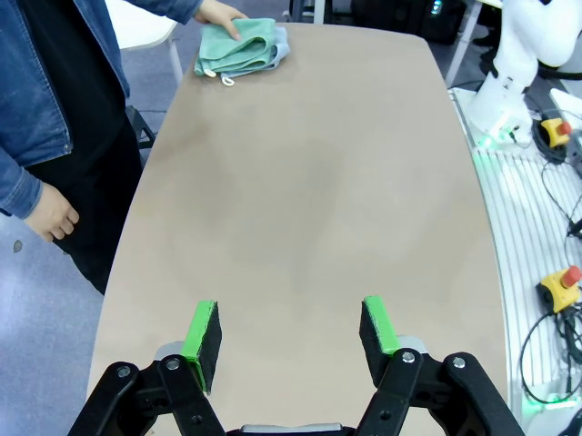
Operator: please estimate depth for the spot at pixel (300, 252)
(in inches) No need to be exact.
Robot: Approximately 18 inches.
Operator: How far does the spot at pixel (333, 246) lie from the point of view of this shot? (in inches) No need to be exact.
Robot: 19 inches.
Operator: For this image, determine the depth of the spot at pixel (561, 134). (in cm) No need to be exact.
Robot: Approximately 70 centimeters.
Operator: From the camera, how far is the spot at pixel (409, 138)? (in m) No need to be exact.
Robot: It's roughly 0.57 meters from the lens.
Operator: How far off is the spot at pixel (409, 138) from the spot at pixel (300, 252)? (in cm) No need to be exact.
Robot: Around 31 centimeters.
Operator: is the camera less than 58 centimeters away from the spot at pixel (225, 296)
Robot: yes
